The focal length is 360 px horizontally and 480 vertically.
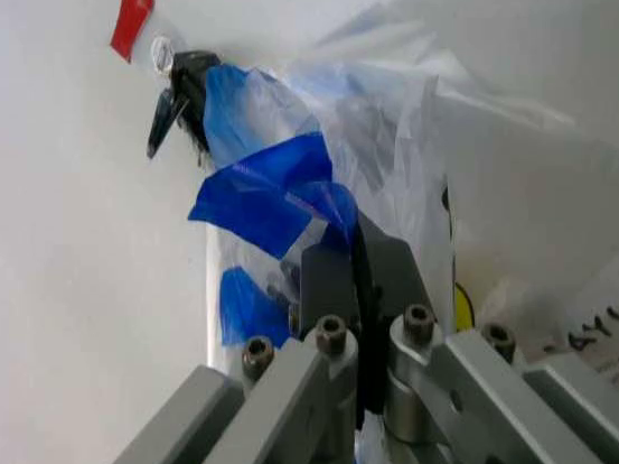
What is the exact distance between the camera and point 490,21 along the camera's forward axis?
256mm

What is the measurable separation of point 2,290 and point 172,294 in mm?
287

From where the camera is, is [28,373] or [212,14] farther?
[28,373]

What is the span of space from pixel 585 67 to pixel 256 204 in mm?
247

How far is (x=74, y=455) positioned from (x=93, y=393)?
4.60 inches

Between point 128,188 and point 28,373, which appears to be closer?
point 128,188

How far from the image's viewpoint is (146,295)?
424mm

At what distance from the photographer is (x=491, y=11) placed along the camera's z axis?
0.836 ft

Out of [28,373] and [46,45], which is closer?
[46,45]

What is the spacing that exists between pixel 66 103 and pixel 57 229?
0.122 m

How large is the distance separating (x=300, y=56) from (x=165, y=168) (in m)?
0.169

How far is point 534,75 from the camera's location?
0.256m

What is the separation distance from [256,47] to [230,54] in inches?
1.05

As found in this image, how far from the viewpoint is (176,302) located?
1.351 feet

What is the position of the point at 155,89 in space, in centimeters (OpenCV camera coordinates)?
(-15.1, -10.5, 35.3)

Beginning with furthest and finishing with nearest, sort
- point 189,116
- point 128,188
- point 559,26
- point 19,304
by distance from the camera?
point 19,304 → point 128,188 → point 189,116 → point 559,26

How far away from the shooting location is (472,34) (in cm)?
26.2

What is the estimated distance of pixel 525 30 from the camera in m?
0.251

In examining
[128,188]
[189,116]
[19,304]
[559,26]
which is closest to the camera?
[559,26]

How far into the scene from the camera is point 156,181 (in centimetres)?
38.0

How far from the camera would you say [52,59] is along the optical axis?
0.382 m

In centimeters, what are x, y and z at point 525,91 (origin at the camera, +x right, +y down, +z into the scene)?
(15.6, -7.6, 26.0)

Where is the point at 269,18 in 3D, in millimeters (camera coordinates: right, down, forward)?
(-34, -134, 303)
